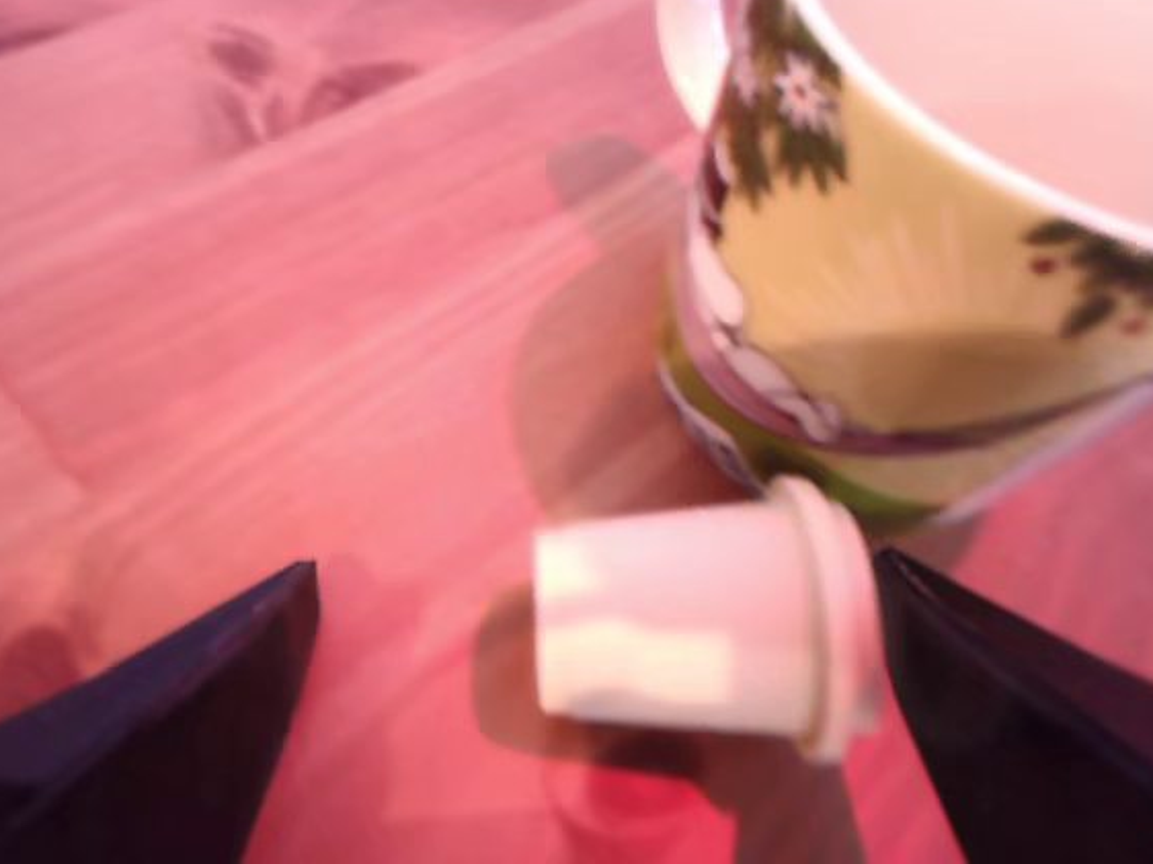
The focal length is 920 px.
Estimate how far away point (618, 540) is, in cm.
12.6
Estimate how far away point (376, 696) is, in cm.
13.2
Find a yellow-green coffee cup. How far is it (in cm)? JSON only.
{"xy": [916, 228], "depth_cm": 10.1}
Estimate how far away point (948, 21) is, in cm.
15.0
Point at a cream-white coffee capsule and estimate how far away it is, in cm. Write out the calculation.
Position in the image: (710, 618)
Edge pixels: (536, 621), (879, 621)
Size in pixels = 879 - 536 = 343 px
Real size ≈ 4.3 cm
Depth = focal length * real size / size in pixels = 920 * 4.3 / 343 = 11.5 cm
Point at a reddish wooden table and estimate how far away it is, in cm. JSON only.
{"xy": [257, 247], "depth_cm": 17.0}
